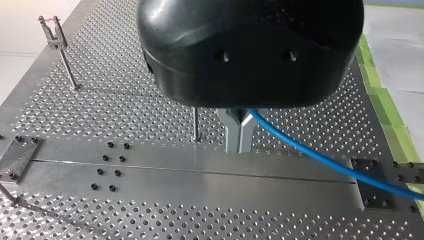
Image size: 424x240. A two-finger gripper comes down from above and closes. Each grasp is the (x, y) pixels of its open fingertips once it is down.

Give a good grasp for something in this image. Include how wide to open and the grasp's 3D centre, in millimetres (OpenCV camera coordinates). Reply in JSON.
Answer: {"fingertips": [[33, 31], [72, 31]], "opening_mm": 74, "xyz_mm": [-304, -179, 574]}

